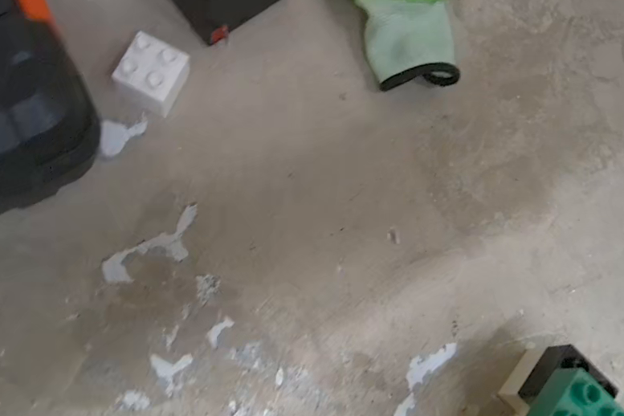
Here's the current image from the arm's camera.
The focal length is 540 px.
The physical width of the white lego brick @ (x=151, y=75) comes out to 3.5 cm.
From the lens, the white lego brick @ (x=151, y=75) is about 29.7 cm away.
